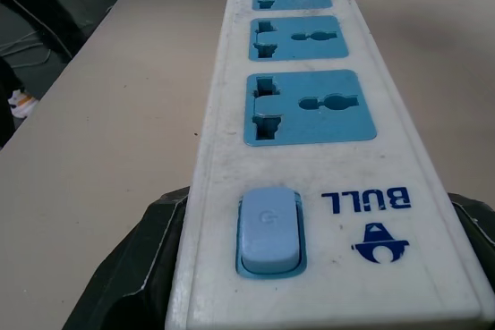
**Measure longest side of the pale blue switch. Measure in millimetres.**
~16mm.

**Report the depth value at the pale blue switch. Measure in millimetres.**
~63mm.

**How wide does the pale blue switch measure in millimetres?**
~10mm.

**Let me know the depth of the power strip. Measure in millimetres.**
~65mm.

